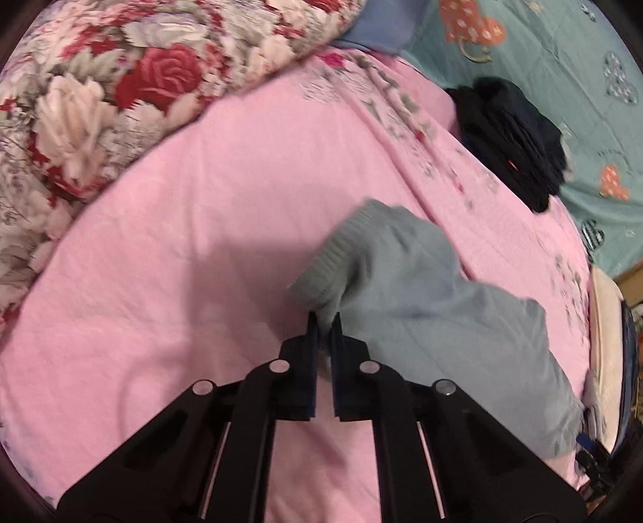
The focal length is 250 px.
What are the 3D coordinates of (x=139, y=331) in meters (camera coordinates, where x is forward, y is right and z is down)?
(0.110, -0.104, 0.044)

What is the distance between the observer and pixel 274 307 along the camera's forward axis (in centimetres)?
14.9

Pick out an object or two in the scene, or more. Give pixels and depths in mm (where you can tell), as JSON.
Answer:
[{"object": "pants", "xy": [402, 290], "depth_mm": 154}, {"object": "teal cover", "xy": [563, 60]}, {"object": "floral quilt roll", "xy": [101, 101]}]

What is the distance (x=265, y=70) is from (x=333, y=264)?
0.811ft

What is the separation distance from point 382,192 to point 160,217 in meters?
0.192

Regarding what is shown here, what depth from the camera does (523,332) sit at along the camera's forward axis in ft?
0.653

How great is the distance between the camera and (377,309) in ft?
0.478

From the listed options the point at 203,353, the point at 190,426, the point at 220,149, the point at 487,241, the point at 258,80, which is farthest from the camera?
the point at 487,241

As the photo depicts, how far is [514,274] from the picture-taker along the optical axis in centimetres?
26.1

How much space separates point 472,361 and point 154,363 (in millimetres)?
230

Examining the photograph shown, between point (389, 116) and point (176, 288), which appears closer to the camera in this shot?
point (176, 288)

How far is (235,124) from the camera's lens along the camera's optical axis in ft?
0.669

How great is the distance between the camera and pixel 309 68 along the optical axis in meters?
0.294

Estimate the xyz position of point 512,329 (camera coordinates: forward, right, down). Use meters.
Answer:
(0.195, 0.203, 0.078)

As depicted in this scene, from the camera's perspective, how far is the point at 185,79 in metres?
0.139

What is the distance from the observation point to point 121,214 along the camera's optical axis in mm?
132

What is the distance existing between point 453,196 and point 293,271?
0.226 meters

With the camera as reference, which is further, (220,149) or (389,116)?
(389,116)
